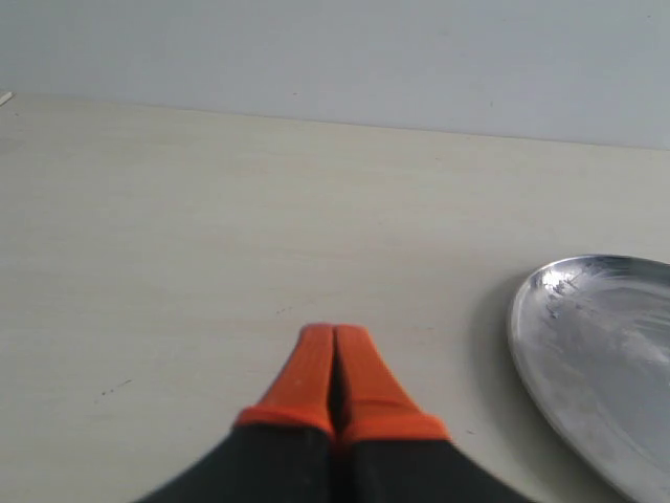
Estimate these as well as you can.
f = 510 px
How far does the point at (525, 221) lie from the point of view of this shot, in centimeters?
Roughly 51 centimeters.

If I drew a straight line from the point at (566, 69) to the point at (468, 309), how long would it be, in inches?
The distance is about 15 inches.

